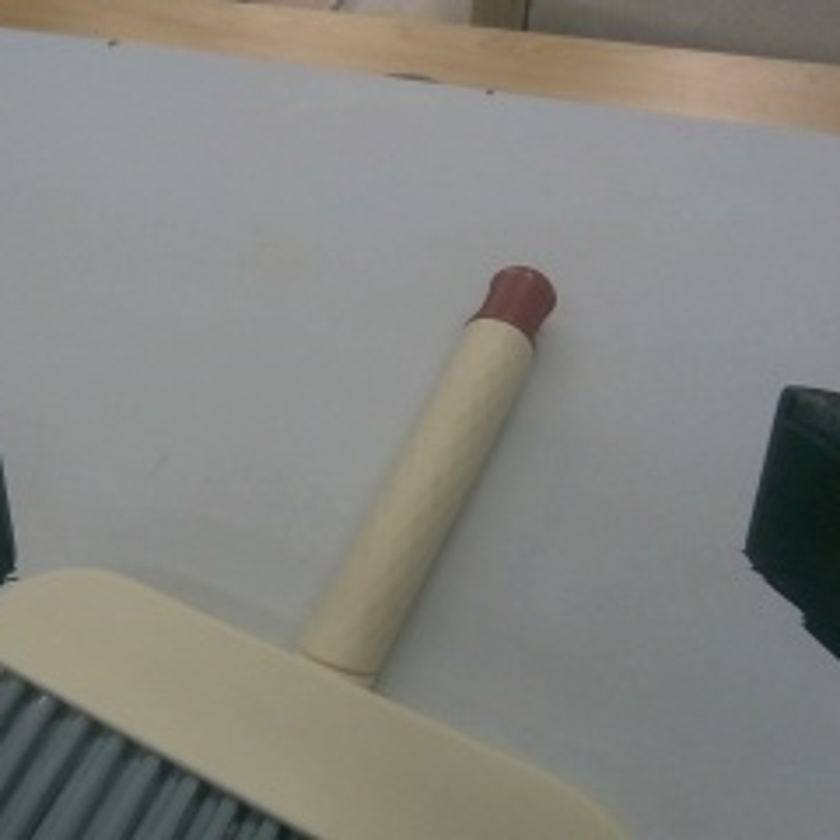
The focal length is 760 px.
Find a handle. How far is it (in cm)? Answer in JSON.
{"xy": [358, 617], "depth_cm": 19.2}
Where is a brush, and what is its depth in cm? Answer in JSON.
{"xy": [131, 726], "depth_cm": 17.8}
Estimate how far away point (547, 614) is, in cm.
19.1
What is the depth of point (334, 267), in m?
0.278
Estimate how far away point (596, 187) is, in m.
0.298
